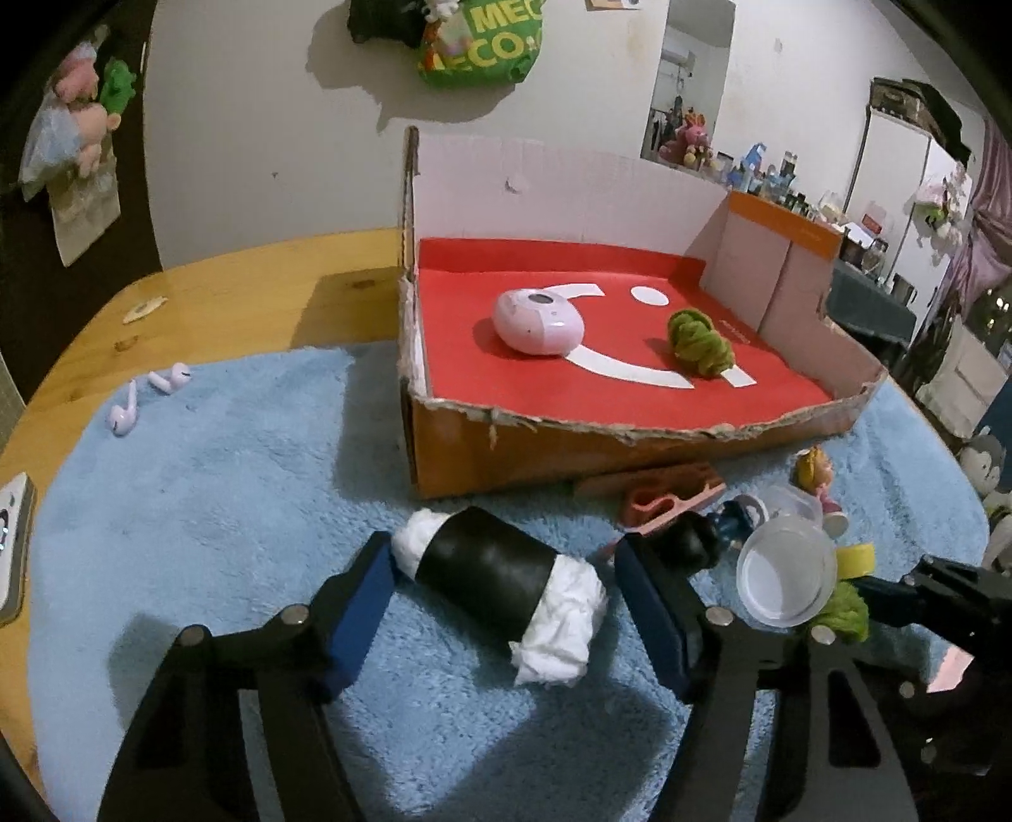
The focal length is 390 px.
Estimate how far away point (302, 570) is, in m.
0.108
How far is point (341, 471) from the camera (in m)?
0.137
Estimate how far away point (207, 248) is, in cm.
93.7
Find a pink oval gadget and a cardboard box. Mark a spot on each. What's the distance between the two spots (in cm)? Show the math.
Pink oval gadget: at (538, 321), depth ~ 18.2 cm
Cardboard box: at (570, 443), depth ~ 10.8 cm
Gap across the image ~ 5.8 cm
Depth gap = 18.2 - 10.8 = 7.4 cm
Total distance = sqrt(gap across the image**2 + depth gap**2) = sqrt(5.8**2 + 7.4**2) = 9.4 cm
